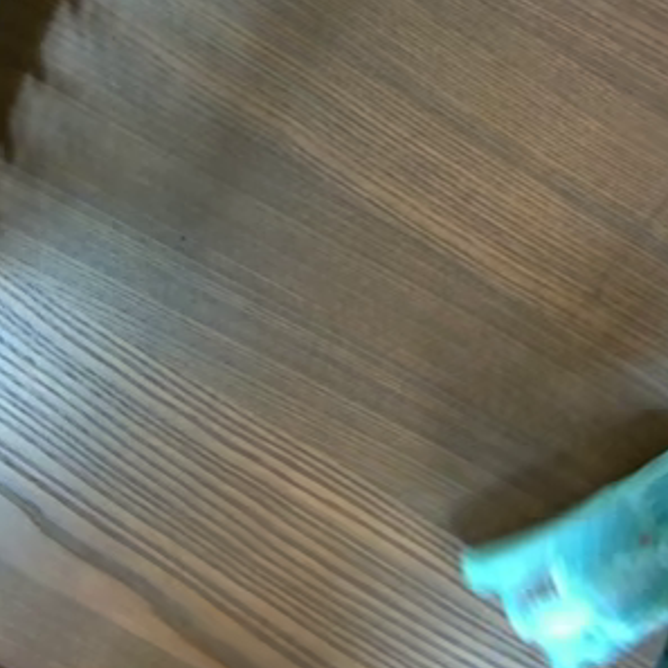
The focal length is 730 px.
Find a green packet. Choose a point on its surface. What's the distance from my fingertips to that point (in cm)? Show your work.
Where the fingertips would meet: pixel (321, 534), depth ≈ 9.5 cm
Green packet: pixel (581, 576), depth ≈ 34.8 cm
Forward = object depth - fingertip depth = 34.8 - 9.5 = 25.3 cm
Right of the fingertips ≈ 12.2 cm
Down from the fingertips ≈ 11.1 cm
Distance = √(forward² + right² + down²) = √(25.3² + 12.2² + 11.1²) = 30.2 cm
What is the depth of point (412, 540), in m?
0.376
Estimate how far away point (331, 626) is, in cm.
39.1
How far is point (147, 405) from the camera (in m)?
0.368
